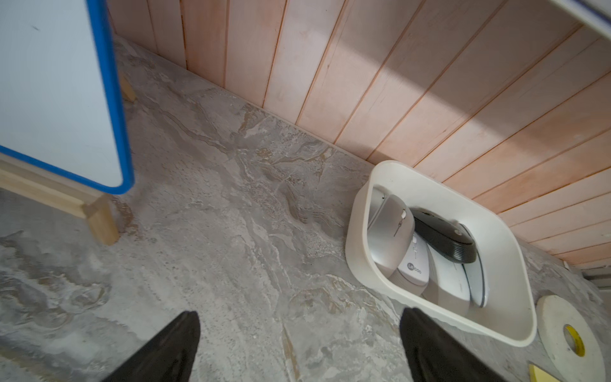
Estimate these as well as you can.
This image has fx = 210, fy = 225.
Going by the hand-eye camera, the hand must shift toward the white storage box at pixel (506,320) down.
The fingertips would come level with the white storage box at pixel (506,320) after a forward move of 113 millimetres.
The lateral correction needed for the black mouse at pixel (446,236) is to the right.
